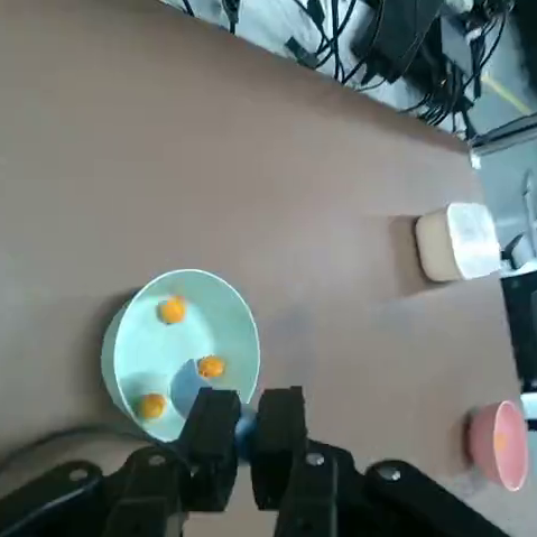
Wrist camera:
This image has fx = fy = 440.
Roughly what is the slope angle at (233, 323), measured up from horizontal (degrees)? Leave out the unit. 73
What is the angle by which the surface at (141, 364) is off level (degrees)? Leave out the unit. 1
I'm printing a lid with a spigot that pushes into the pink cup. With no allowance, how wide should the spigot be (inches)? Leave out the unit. 5.0
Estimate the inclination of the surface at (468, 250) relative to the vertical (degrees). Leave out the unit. 87
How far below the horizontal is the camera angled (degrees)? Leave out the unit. 43
